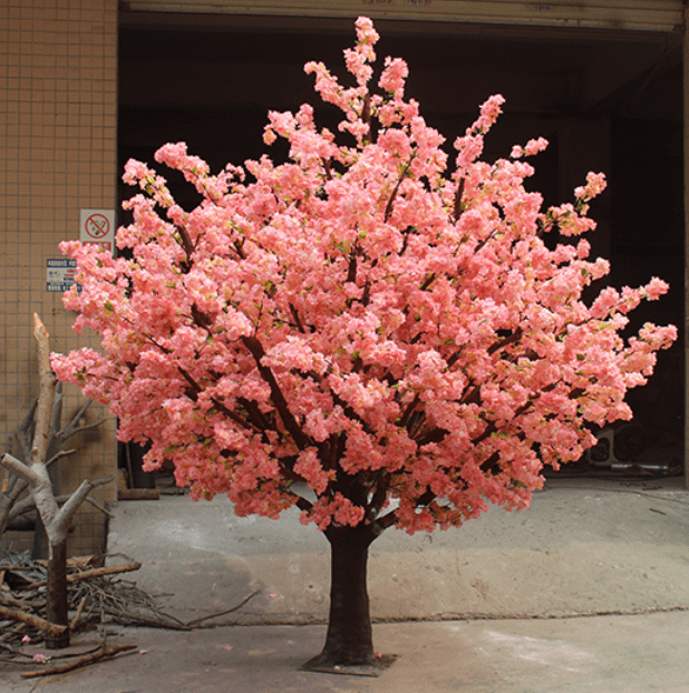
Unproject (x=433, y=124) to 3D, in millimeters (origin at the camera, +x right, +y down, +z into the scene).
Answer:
(1193, -2994, 9820)

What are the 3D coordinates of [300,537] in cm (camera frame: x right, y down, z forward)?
(-34, 146, 556)

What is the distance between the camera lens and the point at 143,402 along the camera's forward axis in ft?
11.2

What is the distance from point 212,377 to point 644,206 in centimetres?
1048

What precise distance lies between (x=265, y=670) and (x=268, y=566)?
4.65 feet

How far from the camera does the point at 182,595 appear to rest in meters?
4.97

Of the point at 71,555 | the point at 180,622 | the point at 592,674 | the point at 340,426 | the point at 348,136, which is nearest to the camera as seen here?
the point at 340,426

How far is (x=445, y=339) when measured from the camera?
132 inches

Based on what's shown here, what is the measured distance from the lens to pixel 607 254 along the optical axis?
1021cm

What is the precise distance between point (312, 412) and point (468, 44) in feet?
23.3

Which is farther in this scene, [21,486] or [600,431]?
[600,431]

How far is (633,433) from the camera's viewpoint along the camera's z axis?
934 cm

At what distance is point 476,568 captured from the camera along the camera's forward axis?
5.25 meters

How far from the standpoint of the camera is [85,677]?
374cm

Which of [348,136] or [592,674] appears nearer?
[592,674]

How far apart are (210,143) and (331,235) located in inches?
277

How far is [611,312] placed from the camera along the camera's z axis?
139 inches

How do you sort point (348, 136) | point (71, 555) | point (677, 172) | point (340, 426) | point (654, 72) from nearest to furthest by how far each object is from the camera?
point (340, 426) < point (71, 555) < point (654, 72) < point (348, 136) < point (677, 172)

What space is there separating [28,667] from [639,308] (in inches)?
441

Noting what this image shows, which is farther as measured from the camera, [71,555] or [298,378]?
[71,555]

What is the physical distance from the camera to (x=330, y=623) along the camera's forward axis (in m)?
3.94

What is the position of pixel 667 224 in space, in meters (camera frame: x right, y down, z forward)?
(5.34, -2.02, 12.06)

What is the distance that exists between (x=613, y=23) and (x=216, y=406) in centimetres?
548
